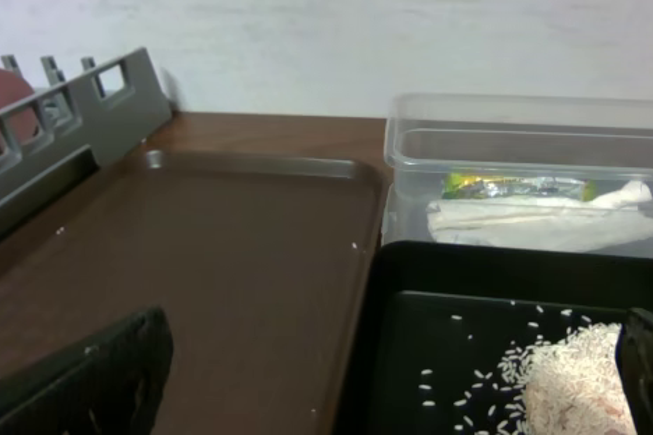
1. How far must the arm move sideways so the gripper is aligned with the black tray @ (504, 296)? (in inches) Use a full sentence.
Lining my fingers up with the black tray @ (504, 296) takes a sideways move of 3.3 inches right.
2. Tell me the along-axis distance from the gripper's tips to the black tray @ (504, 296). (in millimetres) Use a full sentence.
Counting only the direction the gripper points, the black tray @ (504, 296) is ahead of the jaw tips by 194 millimetres.
